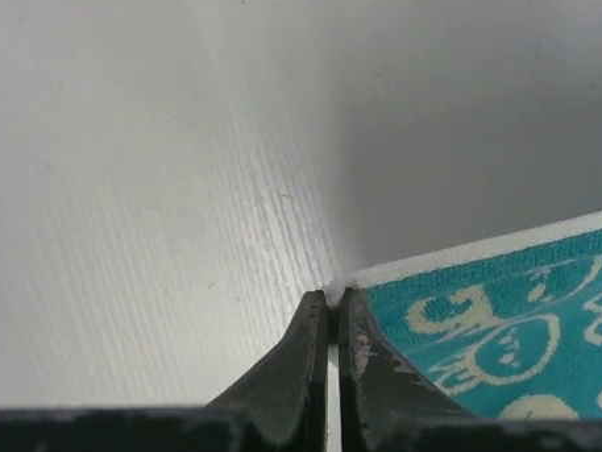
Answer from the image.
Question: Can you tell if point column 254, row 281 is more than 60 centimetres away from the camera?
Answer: No.

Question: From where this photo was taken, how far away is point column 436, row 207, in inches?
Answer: 10.3 inches.

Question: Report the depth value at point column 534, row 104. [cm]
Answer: 24.8 centimetres.

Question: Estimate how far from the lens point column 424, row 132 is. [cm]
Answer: 25.5 centimetres.

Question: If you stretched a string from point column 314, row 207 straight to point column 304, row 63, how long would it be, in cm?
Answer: 6.5 centimetres.

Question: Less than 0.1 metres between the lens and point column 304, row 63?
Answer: No.

